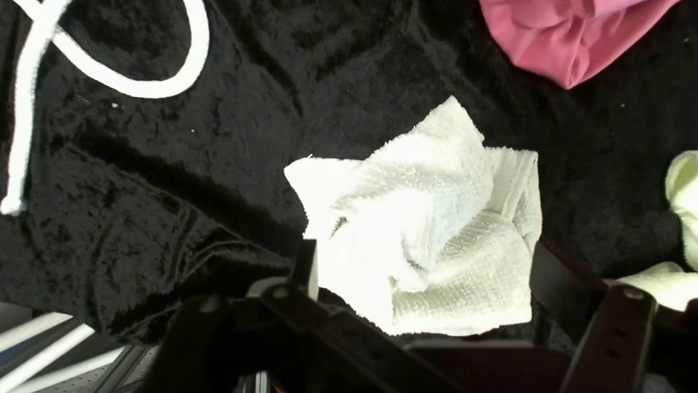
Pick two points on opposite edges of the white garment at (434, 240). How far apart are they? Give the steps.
True span ≈ 16.3 cm
Endpoints: (402, 135), (463, 334)
Apparent span = √((463 − 402)² + (334 − 135)²) = 208 px
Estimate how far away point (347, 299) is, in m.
0.309
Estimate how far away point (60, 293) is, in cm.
40.1
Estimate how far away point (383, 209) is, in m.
0.258
